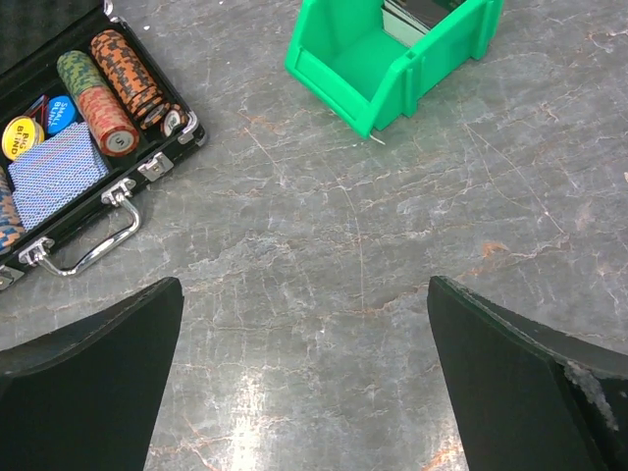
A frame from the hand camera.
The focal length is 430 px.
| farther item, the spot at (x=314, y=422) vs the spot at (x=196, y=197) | the spot at (x=196, y=197) |
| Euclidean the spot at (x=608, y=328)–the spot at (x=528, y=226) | 9.3 cm |
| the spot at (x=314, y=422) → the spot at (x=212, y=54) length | 39.9 cm |
